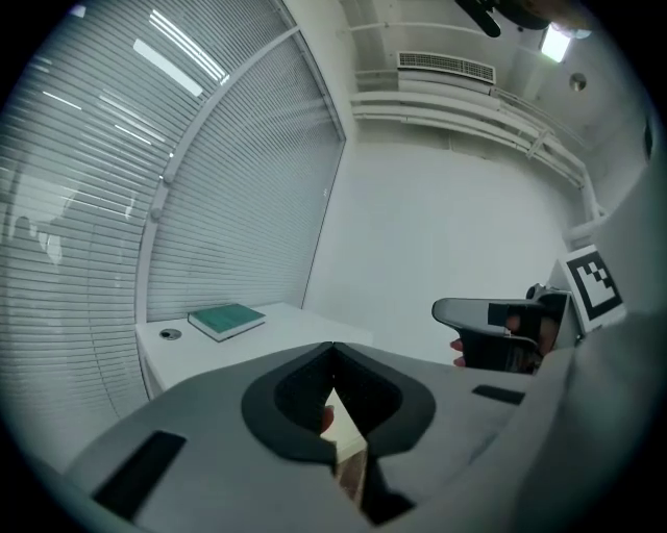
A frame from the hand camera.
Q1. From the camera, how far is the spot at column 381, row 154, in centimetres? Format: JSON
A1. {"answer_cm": 147.7}

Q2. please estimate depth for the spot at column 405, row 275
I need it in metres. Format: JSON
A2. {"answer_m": 1.290}

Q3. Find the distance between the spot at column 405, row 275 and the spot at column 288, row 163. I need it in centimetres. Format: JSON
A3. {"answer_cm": 121.1}

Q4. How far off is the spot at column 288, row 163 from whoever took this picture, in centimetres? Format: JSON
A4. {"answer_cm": 77.6}

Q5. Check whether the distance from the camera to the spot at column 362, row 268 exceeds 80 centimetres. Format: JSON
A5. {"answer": true}

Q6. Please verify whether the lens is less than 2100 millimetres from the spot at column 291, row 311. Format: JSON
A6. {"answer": true}

